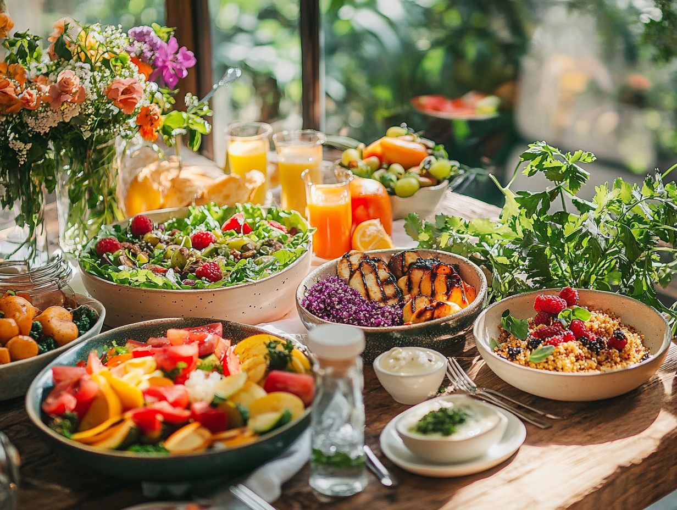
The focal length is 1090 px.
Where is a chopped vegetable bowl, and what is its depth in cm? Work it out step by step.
Pixel: (175, 399)
Edge pixels: (28, 408), (312, 391)
Apparent size = √((312 − 28)² + (408 − 391)²) = 285 px
True size ≈ 29.1 cm
Distance from the camera = focal length × true size / apparent size = 1090 × 29.1 / 285 = 111.3 cm
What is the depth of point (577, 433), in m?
1.188
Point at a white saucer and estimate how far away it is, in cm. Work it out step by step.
Pixel: (459, 468)
Edge pixels: (386, 456), (521, 445)
Apparent size = √((521 − 386)² + (456 − 445)²) = 135 px
True size ≈ 14.1 cm
Distance from the camera = focal length × true size / apparent size = 1090 × 14.1 / 135 = 113.8 cm
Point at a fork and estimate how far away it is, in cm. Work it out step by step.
Pixel: (498, 393)
Edge pixels: (448, 360), (563, 419)
Apparent size = √((563 − 448)² + (419 − 360)²) = 129 px
True size ≈ 15.0 cm
Distance from the camera = focal length × true size / apparent size = 1090 × 15.0 / 129 = 126.7 cm
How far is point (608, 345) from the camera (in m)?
1.256
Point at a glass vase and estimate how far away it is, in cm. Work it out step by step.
Pixel: (85, 192)
Edge pixels: (75, 255), (93, 140)
Apparent size = √((93 − 75)² + (255 − 140)²) = 116 px
True size ≈ 17.0 cm
Distance from the camera = focal length × true size / apparent size = 1090 × 17.0 / 116 = 159.7 cm
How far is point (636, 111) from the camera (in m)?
2.159
